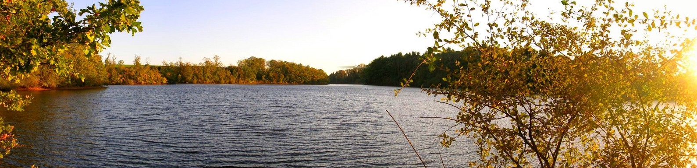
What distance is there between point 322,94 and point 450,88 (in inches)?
2100

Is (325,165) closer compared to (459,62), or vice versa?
(459,62)

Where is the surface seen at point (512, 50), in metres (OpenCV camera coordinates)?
(1.66, -0.34, 4.13)

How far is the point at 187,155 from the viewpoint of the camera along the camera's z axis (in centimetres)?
1372

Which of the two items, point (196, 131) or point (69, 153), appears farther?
point (196, 131)

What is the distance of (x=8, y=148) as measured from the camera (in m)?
8.62

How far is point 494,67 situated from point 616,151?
1.50m

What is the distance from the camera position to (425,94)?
52345mm

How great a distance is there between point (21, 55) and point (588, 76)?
219 inches

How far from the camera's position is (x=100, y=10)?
12.7ft

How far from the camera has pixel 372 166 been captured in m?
12.6

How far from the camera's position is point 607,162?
409cm

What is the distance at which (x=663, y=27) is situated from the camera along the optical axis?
141 inches

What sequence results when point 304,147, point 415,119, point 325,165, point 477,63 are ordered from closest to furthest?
point 477,63 → point 325,165 → point 304,147 → point 415,119

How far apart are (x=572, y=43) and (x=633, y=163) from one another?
50.9 inches

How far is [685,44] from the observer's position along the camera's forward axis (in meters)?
3.79

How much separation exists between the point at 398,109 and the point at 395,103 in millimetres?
7042

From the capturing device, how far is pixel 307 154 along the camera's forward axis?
14.0 metres

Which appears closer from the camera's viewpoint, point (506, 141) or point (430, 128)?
point (506, 141)

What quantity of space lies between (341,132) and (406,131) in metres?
3.13

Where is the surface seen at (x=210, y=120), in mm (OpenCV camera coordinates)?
(-7502, 2013, 22640)

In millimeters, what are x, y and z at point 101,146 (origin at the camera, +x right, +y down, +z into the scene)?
(-8776, 2221, 14932)

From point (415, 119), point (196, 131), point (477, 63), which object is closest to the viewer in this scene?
point (477, 63)
